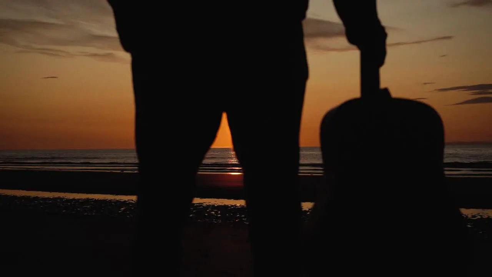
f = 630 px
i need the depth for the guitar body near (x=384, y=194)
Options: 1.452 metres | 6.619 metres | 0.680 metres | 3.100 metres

1.452 metres

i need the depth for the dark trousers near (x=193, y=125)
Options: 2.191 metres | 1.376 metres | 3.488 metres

1.376 metres

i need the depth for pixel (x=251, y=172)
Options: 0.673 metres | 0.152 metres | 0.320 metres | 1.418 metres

1.418 metres

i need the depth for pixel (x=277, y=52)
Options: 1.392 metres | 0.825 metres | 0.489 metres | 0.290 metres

1.392 metres

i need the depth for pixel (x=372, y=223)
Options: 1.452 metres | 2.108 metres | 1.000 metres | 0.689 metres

1.452 metres

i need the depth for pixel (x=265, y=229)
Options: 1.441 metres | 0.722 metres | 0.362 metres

1.441 metres

